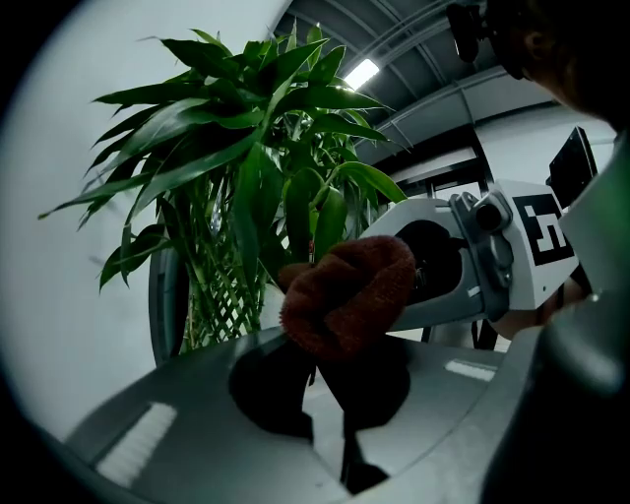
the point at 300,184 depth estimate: 17.0 cm
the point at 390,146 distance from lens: 184.0 cm
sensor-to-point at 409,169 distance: 208.1 cm
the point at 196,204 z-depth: 20.7 cm
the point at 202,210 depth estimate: 21.3 cm
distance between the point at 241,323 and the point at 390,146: 267.3 cm
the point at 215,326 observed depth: 26.7 cm
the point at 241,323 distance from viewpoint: 30.5 cm
